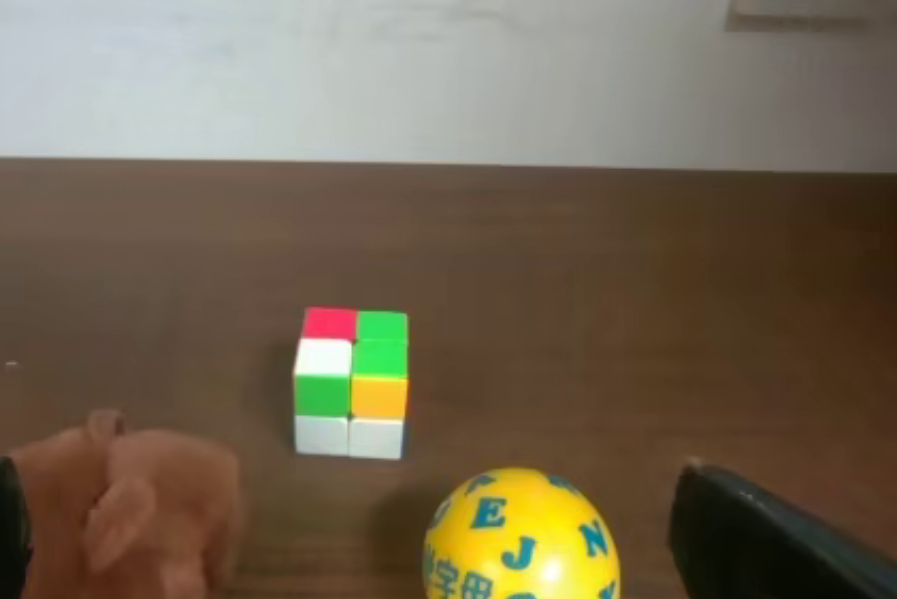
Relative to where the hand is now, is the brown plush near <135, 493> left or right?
left
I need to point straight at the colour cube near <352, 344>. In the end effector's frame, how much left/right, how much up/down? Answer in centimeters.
left 0.4 centimeters / down 9.9 centimeters
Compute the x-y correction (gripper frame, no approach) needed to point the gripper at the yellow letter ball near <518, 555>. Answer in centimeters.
right 4.9 centimeters / down 10.3 centimeters
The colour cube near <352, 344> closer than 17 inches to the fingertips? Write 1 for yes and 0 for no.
1
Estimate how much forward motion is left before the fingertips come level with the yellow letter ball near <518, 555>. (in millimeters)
approximately 80 millimeters
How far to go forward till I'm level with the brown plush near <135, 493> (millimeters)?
approximately 92 millimeters
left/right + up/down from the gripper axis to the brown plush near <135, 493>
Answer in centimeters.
left 7.1 centimeters / down 9.1 centimeters
